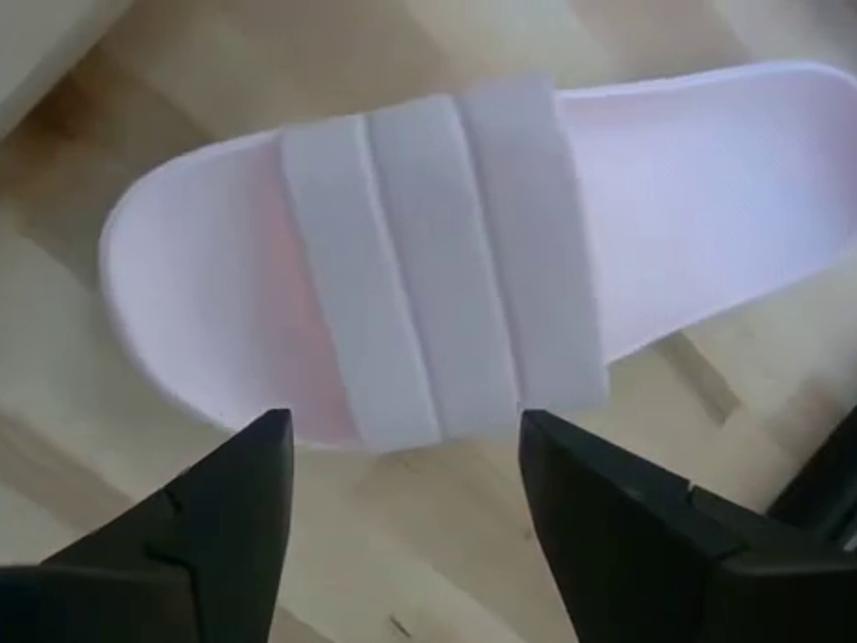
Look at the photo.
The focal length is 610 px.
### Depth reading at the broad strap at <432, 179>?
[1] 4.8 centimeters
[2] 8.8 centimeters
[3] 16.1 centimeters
[3]

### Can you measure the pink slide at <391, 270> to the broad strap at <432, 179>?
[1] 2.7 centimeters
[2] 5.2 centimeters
[1]

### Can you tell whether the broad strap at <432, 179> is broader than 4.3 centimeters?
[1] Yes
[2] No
[1]

